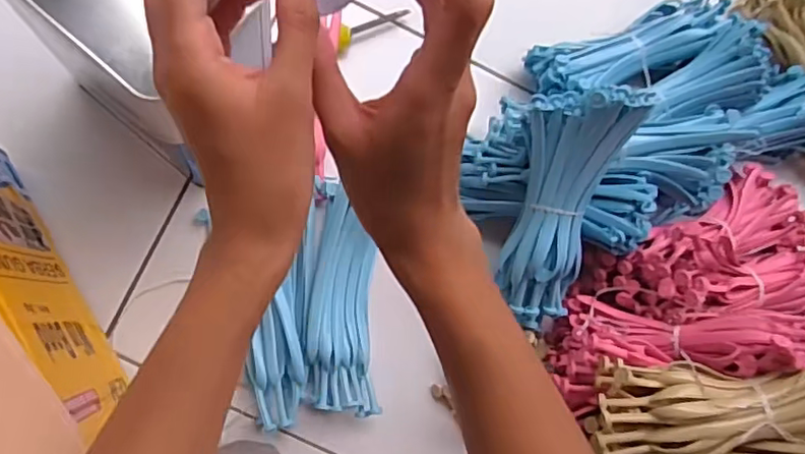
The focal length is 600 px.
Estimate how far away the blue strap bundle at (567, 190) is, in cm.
50.6
